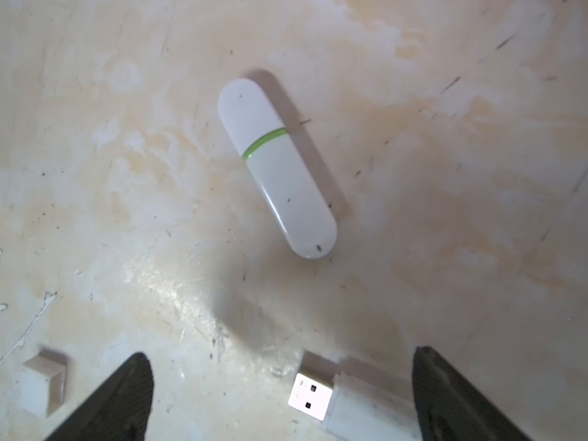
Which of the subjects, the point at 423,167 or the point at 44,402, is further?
the point at 44,402

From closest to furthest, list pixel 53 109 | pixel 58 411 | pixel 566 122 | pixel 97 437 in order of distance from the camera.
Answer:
pixel 97 437, pixel 566 122, pixel 53 109, pixel 58 411

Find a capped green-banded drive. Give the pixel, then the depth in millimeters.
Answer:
(274, 165), 100 millimeters

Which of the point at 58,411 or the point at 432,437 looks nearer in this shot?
the point at 432,437

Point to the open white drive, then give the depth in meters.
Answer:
(366,408), 0.109 meters

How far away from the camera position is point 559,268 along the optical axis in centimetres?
9.7

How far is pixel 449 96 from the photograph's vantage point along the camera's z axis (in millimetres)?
94

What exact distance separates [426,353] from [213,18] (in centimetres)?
12.3

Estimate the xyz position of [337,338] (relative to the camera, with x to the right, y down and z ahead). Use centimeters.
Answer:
(1.5, 3.7, 11.2)

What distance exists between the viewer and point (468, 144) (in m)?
0.096

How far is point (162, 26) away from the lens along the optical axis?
10.6cm

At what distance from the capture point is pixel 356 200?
4.09 inches

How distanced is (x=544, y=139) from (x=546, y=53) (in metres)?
0.023

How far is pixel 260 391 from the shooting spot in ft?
0.394

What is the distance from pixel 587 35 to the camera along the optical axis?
0.283 ft

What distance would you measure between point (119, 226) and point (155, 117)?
0.139 feet

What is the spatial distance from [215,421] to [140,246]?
2.68 inches

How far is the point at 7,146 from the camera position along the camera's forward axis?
0.126 meters

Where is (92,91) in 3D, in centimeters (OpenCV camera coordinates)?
(-7.9, -4.7, 11.5)
